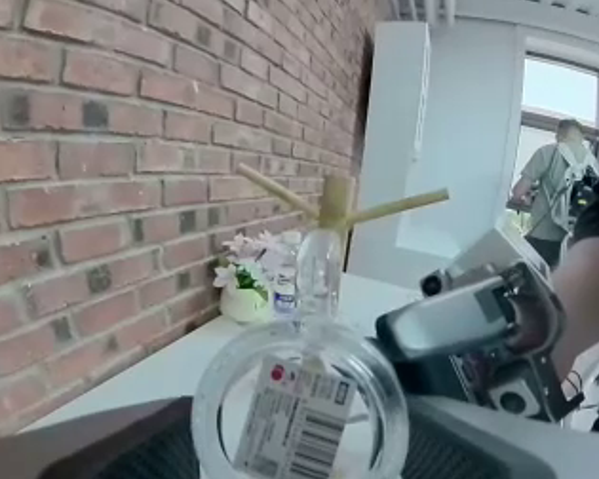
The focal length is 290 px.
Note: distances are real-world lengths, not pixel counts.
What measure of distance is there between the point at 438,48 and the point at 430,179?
1210 mm

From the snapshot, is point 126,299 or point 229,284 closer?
point 126,299

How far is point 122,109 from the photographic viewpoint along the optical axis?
1.213 ft

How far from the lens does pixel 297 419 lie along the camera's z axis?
0.246 feet

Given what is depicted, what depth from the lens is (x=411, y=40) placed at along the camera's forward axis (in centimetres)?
126.6

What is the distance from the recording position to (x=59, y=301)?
1.061 feet

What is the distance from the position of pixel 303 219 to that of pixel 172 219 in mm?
622

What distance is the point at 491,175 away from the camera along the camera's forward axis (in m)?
2.254

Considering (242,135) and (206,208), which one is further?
(242,135)

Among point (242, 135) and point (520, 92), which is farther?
point (520, 92)

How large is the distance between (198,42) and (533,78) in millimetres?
3162

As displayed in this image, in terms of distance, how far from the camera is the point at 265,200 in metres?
0.796

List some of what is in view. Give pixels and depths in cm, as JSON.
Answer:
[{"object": "cup", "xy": [303, 430], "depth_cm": 7.4}]

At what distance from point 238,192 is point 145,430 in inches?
25.41

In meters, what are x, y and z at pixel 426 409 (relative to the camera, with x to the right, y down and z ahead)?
(0.038, 0.050, 0.072)

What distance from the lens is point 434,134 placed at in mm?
2336

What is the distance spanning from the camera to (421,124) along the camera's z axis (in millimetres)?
1446

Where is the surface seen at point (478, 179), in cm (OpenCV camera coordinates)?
(157.0, -55.2, 229.1)
